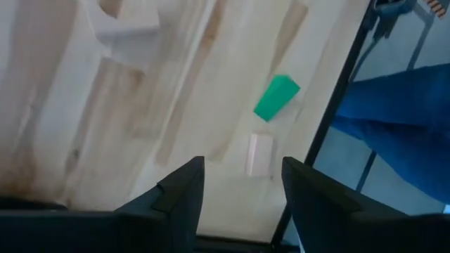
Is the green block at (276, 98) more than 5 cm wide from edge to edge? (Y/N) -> N
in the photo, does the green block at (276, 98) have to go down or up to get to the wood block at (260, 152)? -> down
